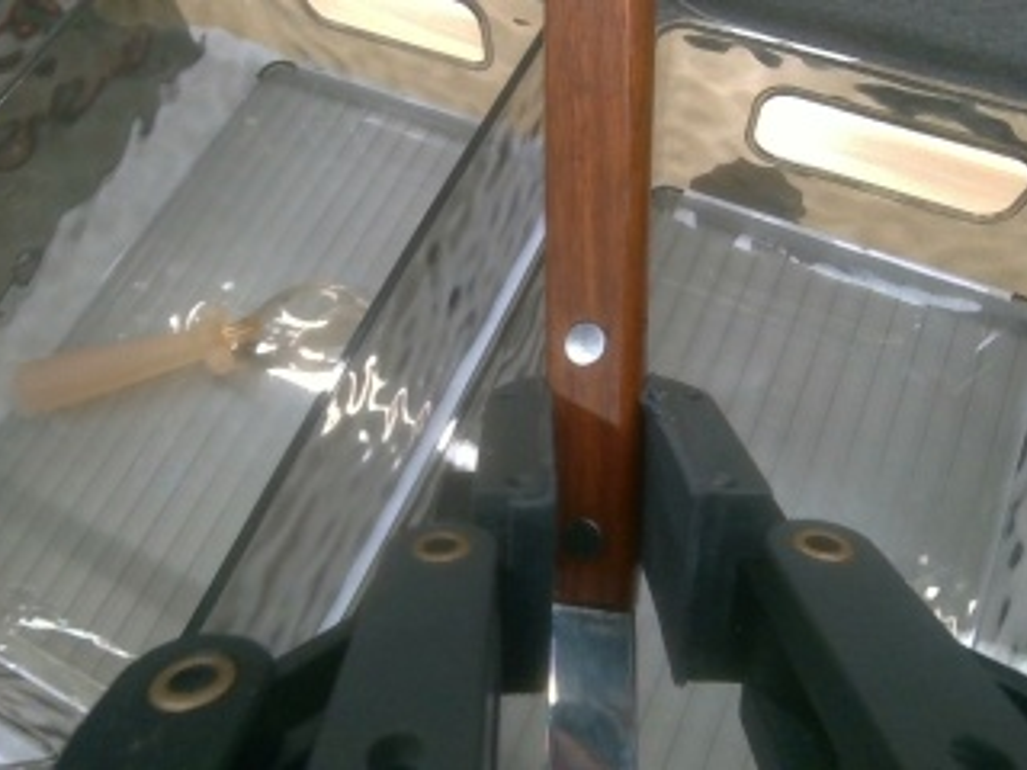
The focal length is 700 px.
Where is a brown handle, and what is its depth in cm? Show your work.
Pixel: (595, 524)
Opposite edges: (547, 304), (643, 304)
Size in pixels = 643 - 547 = 96 px
Physical size ~ 1.2 cm
Distance from the camera = focal length * physical size / size in pixels = 700 * 1.2 / 96 = 8.8 cm
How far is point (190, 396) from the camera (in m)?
0.26
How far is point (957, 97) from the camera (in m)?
0.19
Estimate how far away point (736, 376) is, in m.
0.24
